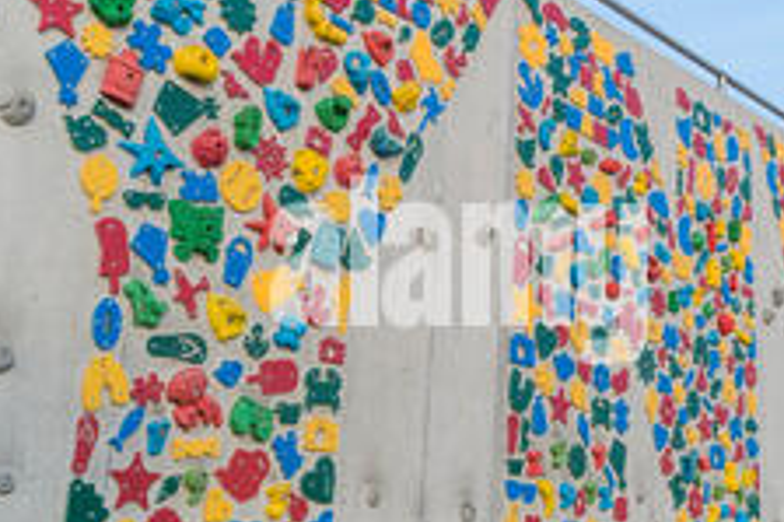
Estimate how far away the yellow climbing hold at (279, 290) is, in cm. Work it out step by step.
Edges: (252, 283), (301, 283)
Actual size ≈ 21.1 cm
Apparent size = 301 - 252 = 49 px
Focal length ≈ 970 px
Distance = focal length * actual size / apparent size = 970 * 21.1 / 49 = 417.7 cm
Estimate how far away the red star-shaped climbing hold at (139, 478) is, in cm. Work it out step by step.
Edges: (139, 453), (139, 507)
Actual size ≈ 20.1 cm
Apparent size = 507 - 453 = 54 px
Distance = focal length * actual size / apparent size = 970 * 20.1 / 54 = 361.1 cm
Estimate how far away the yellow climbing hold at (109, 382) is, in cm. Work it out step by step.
Edges: (101, 353), (100, 409)
Actual size ≈ 20.6 cm
Apparent size = sqrt((101 - 100)^2 + (409 - 353)^2) = 56 px
Distance = focal length * actual size / apparent size = 970 * 20.6 / 56 = 356.8 cm
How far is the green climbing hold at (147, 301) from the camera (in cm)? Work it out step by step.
Edges: (137, 278), (155, 328)
Actual size ≈ 20.3 cm
Apparent size = sqrt((155 - 137)^2 + (328 - 278)^2) = 53 px
Distance = focal length * actual size / apparent size = 970 * 20.3 / 53 = 371.5 cm
